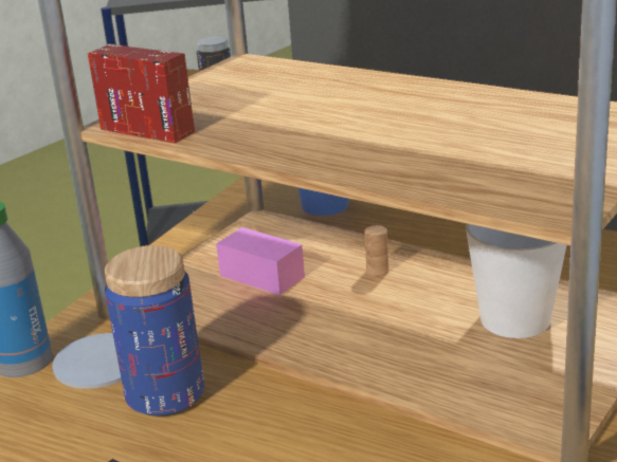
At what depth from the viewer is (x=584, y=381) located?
72.1 centimetres

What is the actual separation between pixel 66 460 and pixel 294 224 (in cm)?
42.8

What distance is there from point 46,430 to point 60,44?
1.103 ft

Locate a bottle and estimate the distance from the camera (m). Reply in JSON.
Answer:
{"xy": [7, 294], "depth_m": 0.897}

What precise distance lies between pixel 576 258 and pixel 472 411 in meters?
0.201

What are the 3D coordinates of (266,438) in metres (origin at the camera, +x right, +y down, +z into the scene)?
(-0.035, 0.169, 0.830)

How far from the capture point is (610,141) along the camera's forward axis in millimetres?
822

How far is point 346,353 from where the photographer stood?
0.917 metres

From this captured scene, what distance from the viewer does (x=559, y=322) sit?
3.075 feet

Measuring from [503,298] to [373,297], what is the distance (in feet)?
0.487

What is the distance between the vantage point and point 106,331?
3.269 ft

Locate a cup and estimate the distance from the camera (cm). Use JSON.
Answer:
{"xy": [514, 280], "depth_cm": 88.4}

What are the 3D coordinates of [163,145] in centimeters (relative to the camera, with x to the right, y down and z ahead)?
(-12.7, -7.5, 88.7)

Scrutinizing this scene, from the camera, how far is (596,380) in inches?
33.69

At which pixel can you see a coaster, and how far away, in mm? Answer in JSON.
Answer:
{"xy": [88, 363], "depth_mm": 941}

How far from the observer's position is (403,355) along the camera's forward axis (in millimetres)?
907

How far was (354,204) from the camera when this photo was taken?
121.4cm
